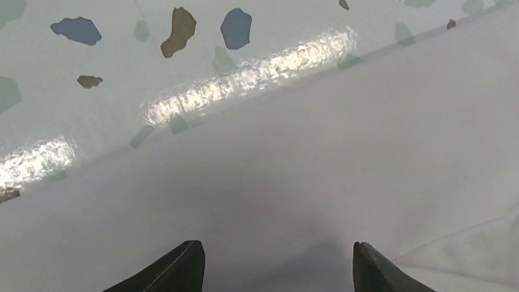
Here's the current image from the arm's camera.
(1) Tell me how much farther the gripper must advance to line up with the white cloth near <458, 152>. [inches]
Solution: 2.2 inches along the approach axis.
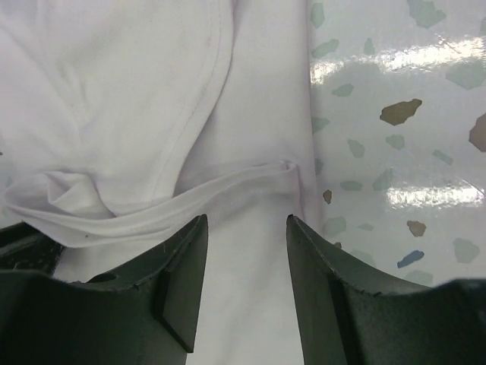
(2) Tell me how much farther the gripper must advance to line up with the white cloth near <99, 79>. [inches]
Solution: 3.6 inches along the approach axis.
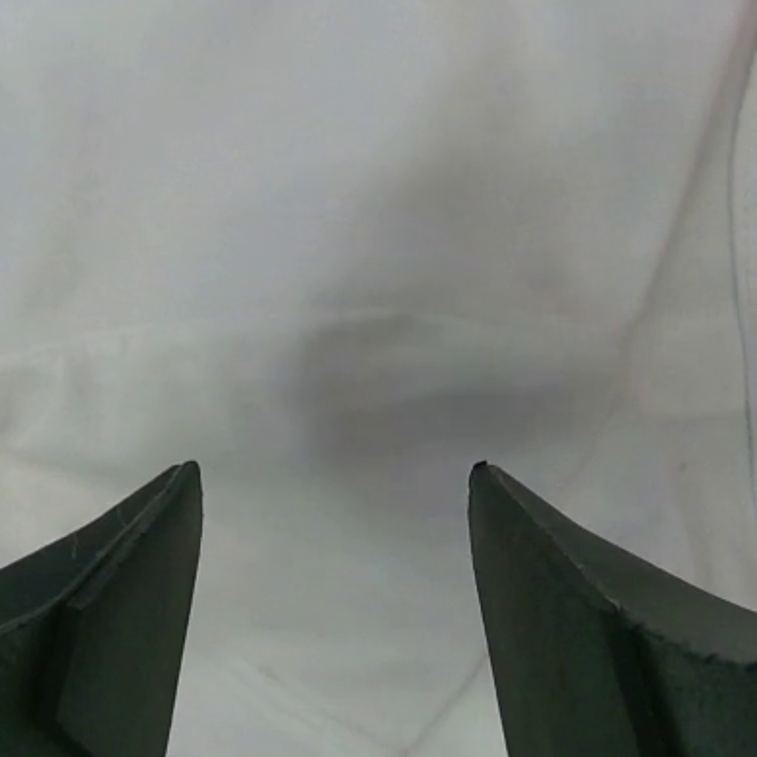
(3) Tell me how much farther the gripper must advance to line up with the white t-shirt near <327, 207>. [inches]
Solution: 2.7 inches along the approach axis.
